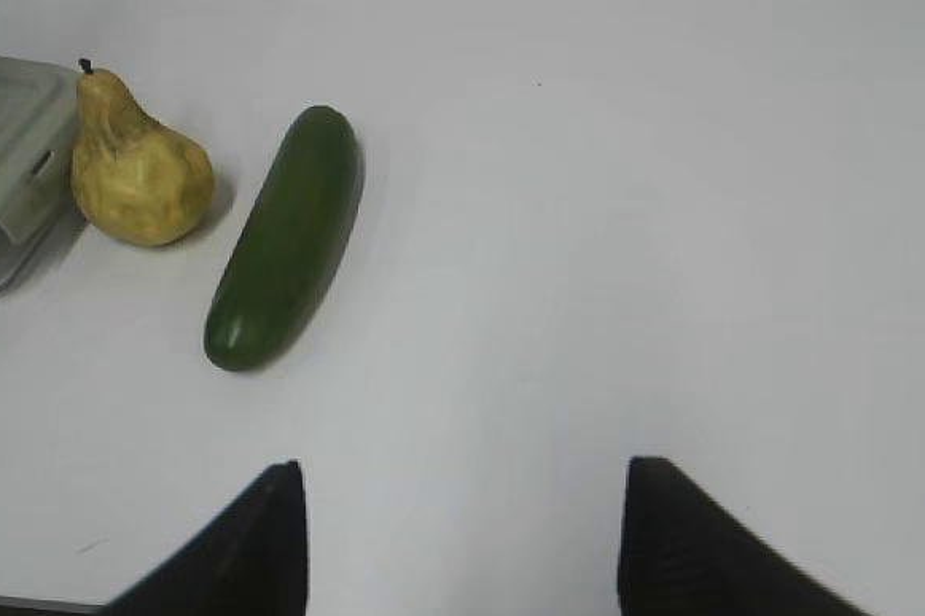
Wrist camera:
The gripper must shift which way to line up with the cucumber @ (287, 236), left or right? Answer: left
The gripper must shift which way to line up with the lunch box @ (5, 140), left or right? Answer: left
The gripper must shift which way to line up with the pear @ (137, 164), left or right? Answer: left
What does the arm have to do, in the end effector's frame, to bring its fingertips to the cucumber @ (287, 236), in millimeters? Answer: left: 87 millimeters; down: 43 millimeters; forward: 305 millimeters
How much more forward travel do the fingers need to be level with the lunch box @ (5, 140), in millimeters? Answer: 328 millimeters
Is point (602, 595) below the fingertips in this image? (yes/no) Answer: yes
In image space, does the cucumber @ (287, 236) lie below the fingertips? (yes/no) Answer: no
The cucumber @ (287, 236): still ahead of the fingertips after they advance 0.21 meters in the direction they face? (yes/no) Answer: yes
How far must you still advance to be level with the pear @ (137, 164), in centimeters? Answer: 32.1 centimeters
